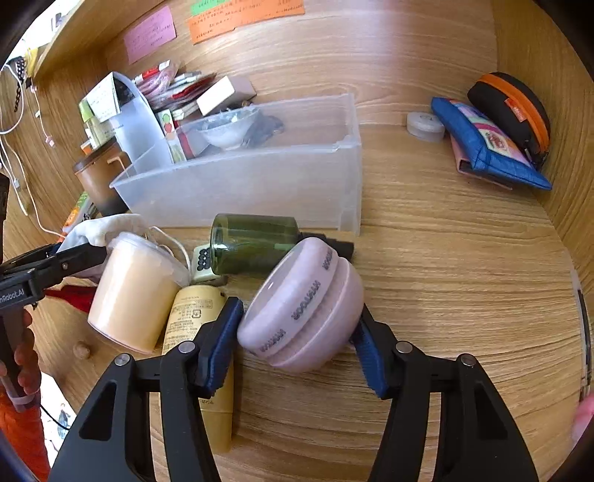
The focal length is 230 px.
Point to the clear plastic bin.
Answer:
(260, 185)

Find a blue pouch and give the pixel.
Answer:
[486,148]

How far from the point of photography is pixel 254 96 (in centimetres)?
33.9

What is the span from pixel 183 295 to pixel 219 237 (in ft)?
0.150

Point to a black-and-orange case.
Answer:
[512, 108]

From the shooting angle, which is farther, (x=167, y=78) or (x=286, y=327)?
(x=167, y=78)

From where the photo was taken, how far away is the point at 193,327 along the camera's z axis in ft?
0.381

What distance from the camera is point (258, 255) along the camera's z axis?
0.130 meters

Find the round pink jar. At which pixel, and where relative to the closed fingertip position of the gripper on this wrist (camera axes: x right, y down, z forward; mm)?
[308, 304], offset (4, -16, -50)

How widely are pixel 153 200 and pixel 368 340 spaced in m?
0.225

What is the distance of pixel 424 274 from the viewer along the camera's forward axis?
0.141m

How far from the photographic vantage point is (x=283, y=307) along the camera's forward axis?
7.8 centimetres

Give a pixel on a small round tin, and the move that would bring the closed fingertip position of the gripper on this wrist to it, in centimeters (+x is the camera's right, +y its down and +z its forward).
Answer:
(425, 126), offset (19.3, -21.3, 13.3)

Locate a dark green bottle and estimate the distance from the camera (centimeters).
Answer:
(256, 245), 13.0 centimeters

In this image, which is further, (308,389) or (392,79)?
(392,79)

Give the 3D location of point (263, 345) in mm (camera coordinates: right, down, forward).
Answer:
(-11, 37, 81)

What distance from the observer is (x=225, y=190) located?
0.173 m

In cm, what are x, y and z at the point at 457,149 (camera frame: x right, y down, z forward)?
(20.9, -12.3, 21.7)

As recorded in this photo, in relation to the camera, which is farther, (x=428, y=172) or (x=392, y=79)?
(x=392, y=79)

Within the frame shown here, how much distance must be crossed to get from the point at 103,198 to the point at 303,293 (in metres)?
0.354

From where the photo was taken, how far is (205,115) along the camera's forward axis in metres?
0.312

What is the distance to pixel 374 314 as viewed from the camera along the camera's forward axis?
0.430 ft

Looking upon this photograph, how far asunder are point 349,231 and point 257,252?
85 mm
